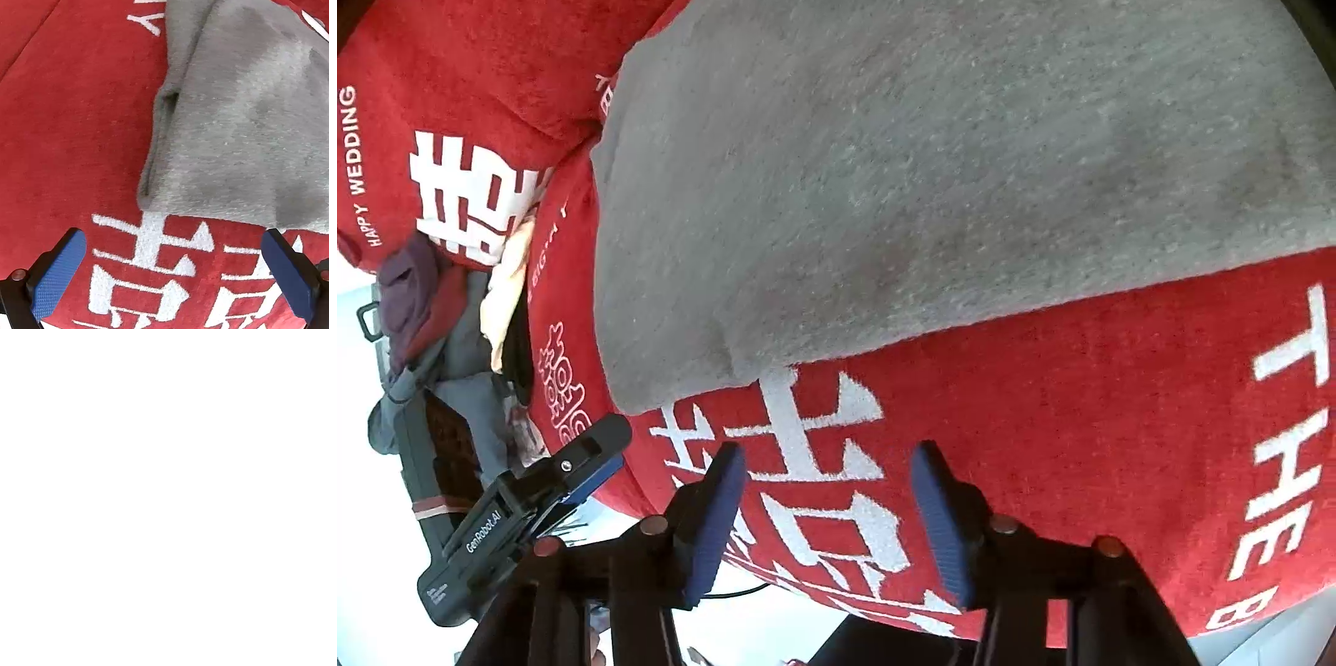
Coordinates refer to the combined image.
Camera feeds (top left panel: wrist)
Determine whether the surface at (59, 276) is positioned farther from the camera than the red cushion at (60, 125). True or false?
False
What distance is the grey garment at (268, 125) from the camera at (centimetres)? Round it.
16 centimeters
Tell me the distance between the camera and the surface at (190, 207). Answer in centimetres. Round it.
14 centimeters
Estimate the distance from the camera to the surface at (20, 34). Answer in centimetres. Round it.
16 centimeters
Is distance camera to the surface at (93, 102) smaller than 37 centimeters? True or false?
True
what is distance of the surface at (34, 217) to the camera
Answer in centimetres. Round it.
14 centimeters
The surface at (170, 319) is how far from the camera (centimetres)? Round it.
16 centimeters
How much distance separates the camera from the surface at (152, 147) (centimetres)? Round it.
15 centimeters
